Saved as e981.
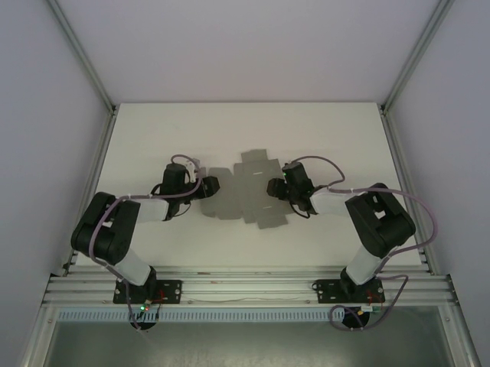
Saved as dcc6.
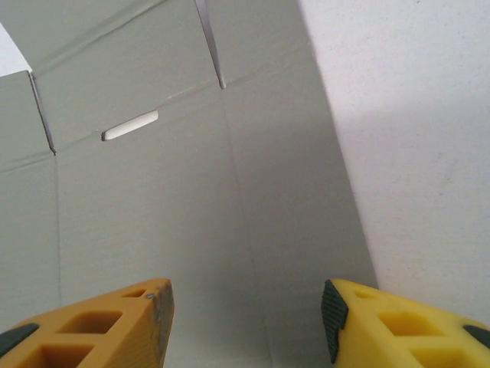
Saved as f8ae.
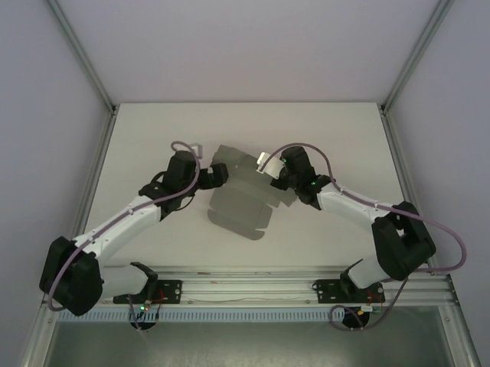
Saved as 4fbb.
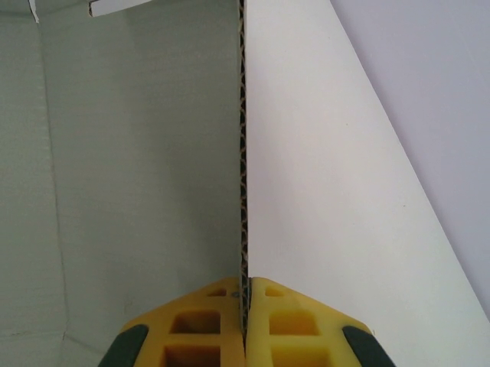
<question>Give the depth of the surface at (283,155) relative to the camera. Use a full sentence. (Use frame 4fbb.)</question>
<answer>Relative to the camera, the surface at (283,155) sits at a depth of 30.2 cm.</answer>
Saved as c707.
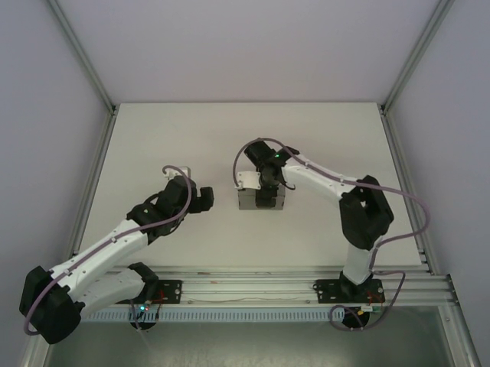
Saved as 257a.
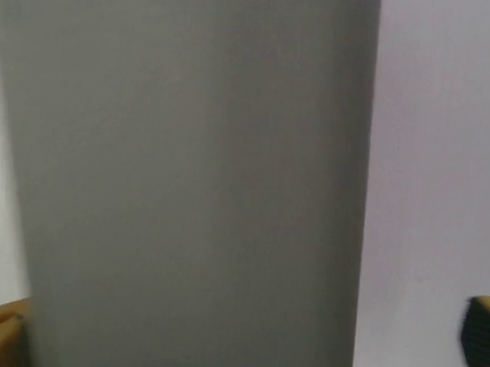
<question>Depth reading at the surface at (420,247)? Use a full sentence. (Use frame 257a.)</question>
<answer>The camera sees the surface at (420,247) at a depth of 19.1 cm.</answer>
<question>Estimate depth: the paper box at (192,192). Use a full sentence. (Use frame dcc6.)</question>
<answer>From the lens, the paper box at (192,192) is about 12.1 cm away.</answer>
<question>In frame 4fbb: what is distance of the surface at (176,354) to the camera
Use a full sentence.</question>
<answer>The camera sees the surface at (176,354) at a depth of 6.0 cm.</answer>
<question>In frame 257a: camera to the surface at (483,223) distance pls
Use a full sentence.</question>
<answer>The surface at (483,223) is at a depth of 19.3 cm.</answer>
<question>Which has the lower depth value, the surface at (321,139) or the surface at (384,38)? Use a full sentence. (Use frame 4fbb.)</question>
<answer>Between the surface at (321,139) and the surface at (384,38), the one more in the foreground is the surface at (321,139).</answer>
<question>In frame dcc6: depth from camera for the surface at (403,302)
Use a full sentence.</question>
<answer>Relative to the camera, the surface at (403,302) sits at a depth of 7.4 cm.</answer>
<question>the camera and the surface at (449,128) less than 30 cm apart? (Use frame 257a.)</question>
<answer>Yes.</answer>
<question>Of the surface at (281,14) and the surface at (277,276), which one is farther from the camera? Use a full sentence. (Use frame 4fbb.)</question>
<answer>Of the pair the surface at (277,276) and the surface at (281,14), the one farther out is the surface at (281,14).</answer>
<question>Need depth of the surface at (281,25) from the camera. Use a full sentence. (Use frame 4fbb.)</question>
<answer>The surface at (281,25) appears at a camera distance of 36.2 cm.</answer>
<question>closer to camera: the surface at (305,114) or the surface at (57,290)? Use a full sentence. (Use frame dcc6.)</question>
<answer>For the surface at (305,114) versus the surface at (57,290), closer to the camera is the surface at (305,114).</answer>
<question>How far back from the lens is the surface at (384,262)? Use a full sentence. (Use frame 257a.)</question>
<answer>The distance between the lens and the surface at (384,262) is 19.1 cm.</answer>
